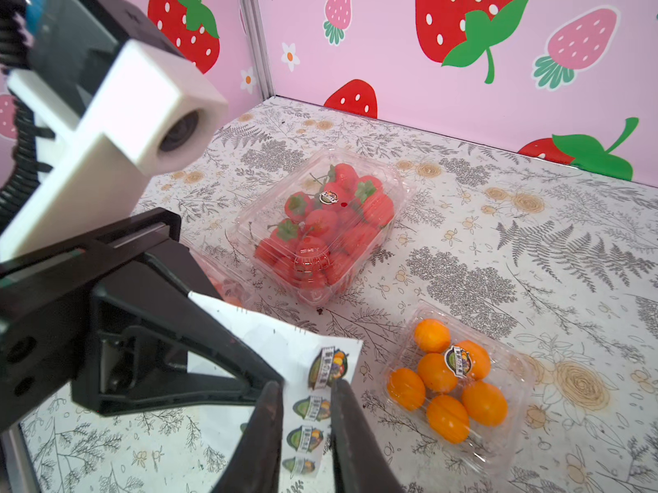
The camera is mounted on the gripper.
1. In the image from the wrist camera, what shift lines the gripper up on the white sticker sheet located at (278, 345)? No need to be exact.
1 centimeter left, then 0 centimeters up
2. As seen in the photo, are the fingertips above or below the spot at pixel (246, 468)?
Above
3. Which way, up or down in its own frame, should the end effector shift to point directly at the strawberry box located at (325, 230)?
Down
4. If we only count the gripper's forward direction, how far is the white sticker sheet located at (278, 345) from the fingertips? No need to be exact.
Approx. 2 centimeters
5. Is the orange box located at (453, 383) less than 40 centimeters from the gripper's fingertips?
Yes
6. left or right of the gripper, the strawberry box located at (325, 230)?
Right
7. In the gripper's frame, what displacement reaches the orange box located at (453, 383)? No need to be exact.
13 centimeters right, 12 centimeters down, 10 centimeters forward
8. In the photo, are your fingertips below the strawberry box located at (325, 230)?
Yes
